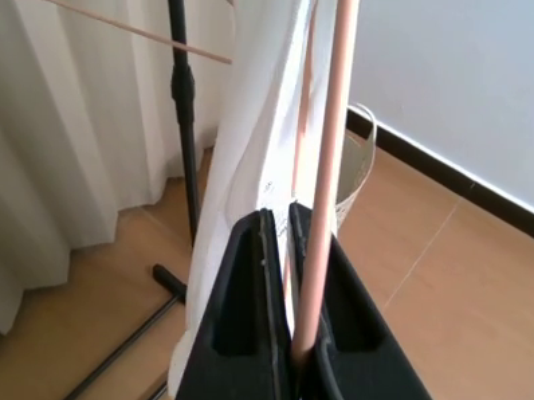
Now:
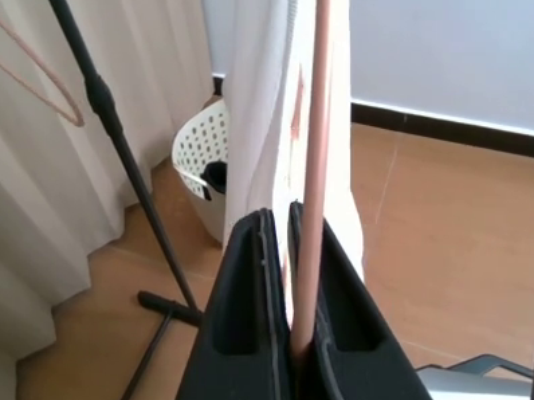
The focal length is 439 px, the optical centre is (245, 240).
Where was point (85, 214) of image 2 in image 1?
[132, 174]
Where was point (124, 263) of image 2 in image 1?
[152, 231]
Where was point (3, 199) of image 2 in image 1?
[62, 140]
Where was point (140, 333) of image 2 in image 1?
[146, 302]
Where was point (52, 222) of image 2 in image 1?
[100, 173]
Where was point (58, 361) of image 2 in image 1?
[61, 302]
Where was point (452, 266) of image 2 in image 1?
[466, 349]
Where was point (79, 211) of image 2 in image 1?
[128, 170]
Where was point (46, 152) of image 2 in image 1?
[116, 107]
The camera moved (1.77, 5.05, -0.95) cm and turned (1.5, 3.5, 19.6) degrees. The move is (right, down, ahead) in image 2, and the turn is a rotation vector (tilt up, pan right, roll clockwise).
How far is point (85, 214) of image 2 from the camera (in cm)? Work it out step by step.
Same point in image 1: (132, 174)
Lens distortion: small
With the camera's turn undone = (132, 174) rotated by (-1.5, -3.5, -19.6) degrees = (90, 231)
Shift in y = 231 - 214 = 17 px
Pixels from centre = 231 - 240 = -9 px
Depth = (focal length * move down - pixels from centre * move ahead) / shift = (439 * 5.05 - (-9) * (-0.95)) / 17 = (2216.95 - 8.55) / 17 = 2208.4 / 17 = 129.9 cm
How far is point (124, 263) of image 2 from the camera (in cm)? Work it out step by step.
Same point in image 1: (152, 231)
Lens distortion: small
With the camera's turn undone = (152, 231) rotated by (-1.5, -3.5, -19.6) degrees = (128, 279)
Shift in y = 279 - 263 = 16 px
Pixels from centre = 279 - 240 = 39 px
Depth = (focal length * move down - pixels from centre * move ahead) / shift = (439 * 5.05 - 39 * (-0.95)) / 16 = (2216.95 - (-37.05)) / 16 = 2254 / 16 = 140.9 cm
